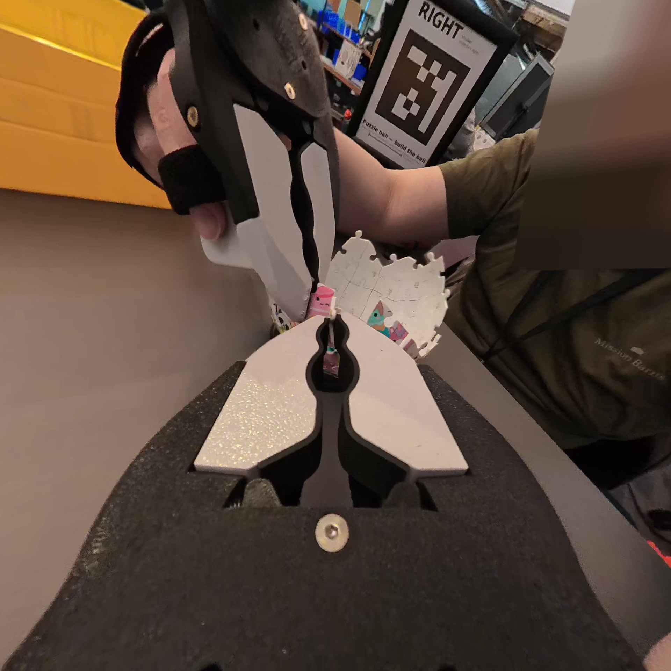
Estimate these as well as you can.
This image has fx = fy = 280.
Question: Tell me by how much point 367,65 is farther from the camera than the olive jacket located at 544,345. Round it.
Answer: approximately 230 cm

Question: Tell me by how much the framed sign located at 428,80 is farther from the camera than point 579,485. Round it.
Answer: approximately 34 cm

Question: Tell me by how much point 60,45 is farther from the camera than point 77,197. Round it.
Answer: approximately 5 cm

